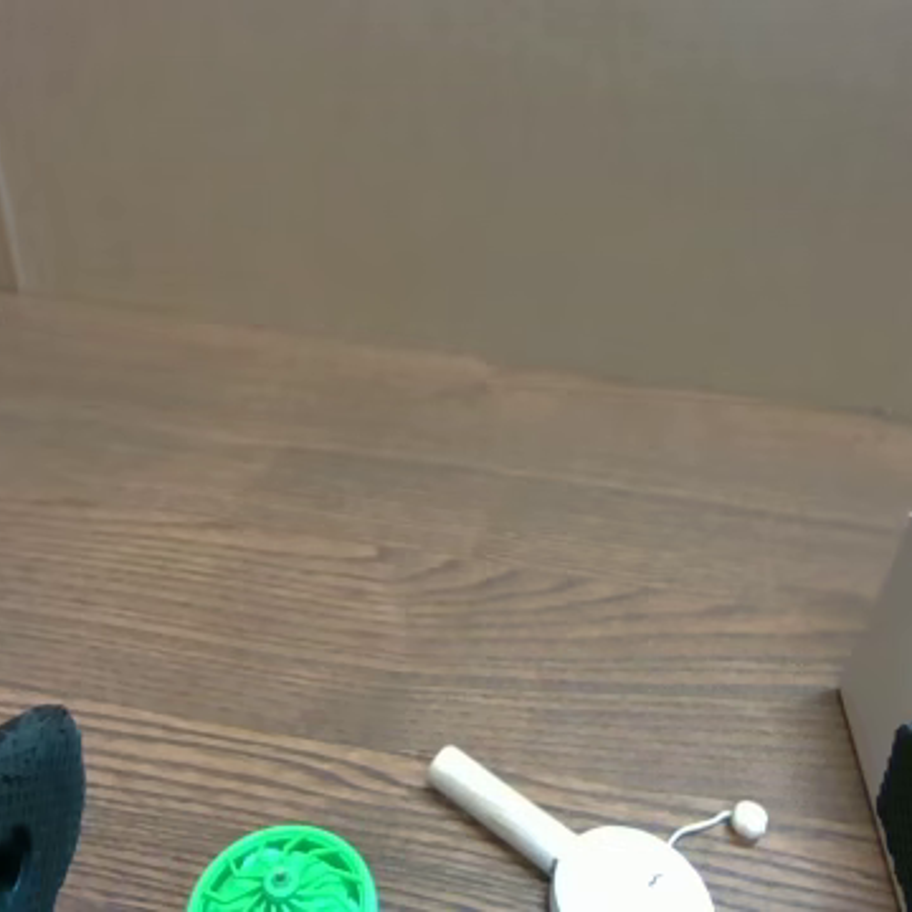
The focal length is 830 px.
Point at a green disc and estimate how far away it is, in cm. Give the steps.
Location: (292, 870)
Edges: (209, 868), (366, 868)
Span in the image = 366 - 209 = 157 px
True span ≈ 4.4 cm
Depth = focal length × true span / span in the image = 830 × 4.4 / 157 = 23.3 cm
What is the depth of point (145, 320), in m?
0.621
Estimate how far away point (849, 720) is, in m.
0.338
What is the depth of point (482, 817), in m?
0.273
